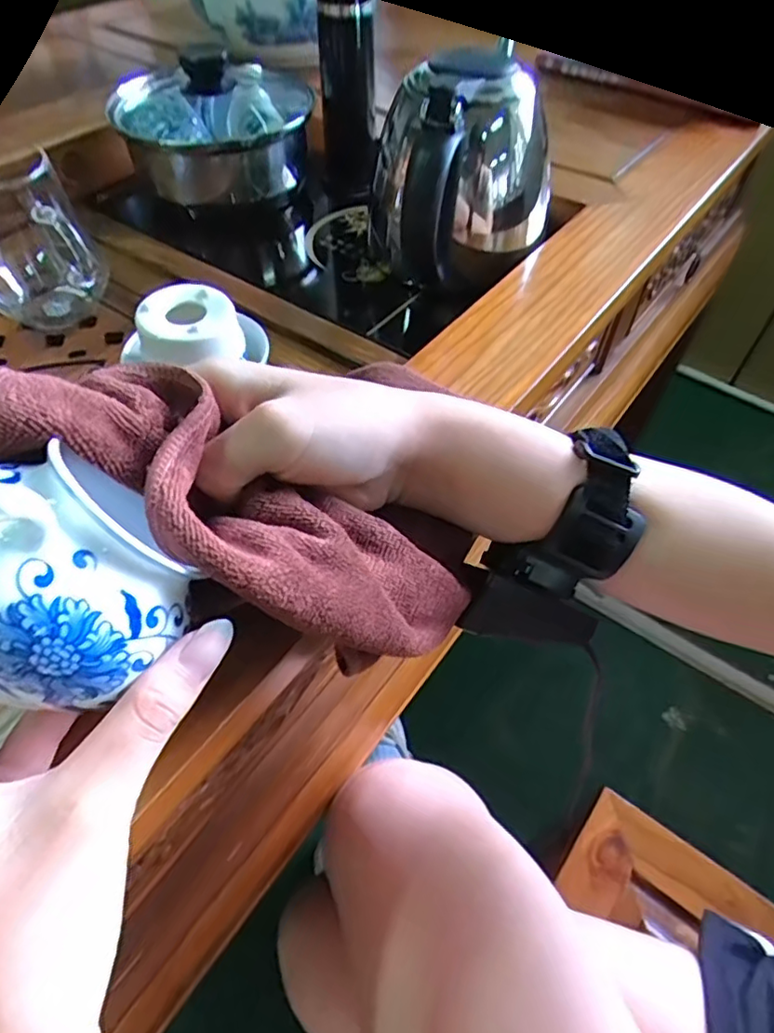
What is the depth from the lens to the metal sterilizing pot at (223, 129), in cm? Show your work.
Edges: (106, 109), (313, 109)
True size parallel to the image plane ≈ 17.6 cm
Apparent size = 313 - 106 = 207 px
Focal length ≈ 600 px
Depth = focal length × true size / apparent size = 600 × 17.6 / 207 = 51.0 cm
